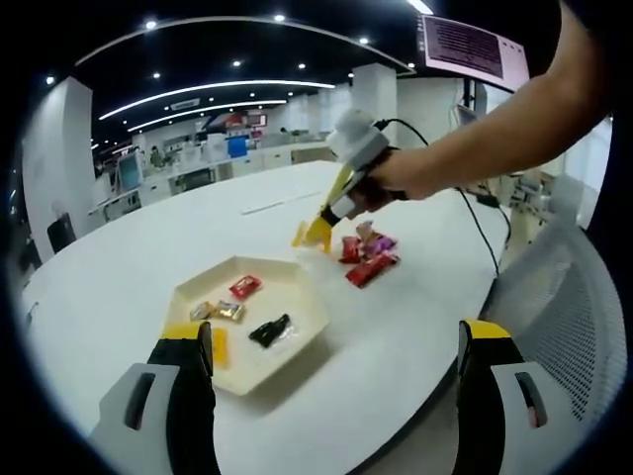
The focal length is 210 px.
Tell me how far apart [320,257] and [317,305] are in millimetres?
143

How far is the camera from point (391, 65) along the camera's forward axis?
336.3cm

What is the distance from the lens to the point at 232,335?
0.21 meters

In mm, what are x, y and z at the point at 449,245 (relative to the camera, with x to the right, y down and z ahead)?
(250, 20, 387)

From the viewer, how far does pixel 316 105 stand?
5596mm

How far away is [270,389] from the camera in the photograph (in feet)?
0.53

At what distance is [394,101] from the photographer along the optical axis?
151.51 inches

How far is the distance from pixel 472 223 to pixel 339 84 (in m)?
6.25

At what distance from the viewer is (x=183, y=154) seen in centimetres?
178.2

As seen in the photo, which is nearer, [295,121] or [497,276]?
[497,276]

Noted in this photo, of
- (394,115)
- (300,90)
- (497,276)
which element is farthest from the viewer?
(300,90)

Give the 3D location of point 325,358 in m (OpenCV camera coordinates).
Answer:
(-0.004, 0.131, 0.196)

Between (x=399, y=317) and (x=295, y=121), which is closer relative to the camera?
(x=399, y=317)

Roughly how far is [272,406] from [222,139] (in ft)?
8.90

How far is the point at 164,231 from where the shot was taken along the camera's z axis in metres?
0.49

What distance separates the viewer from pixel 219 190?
84.5cm

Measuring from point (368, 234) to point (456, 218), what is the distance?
30.1 cm
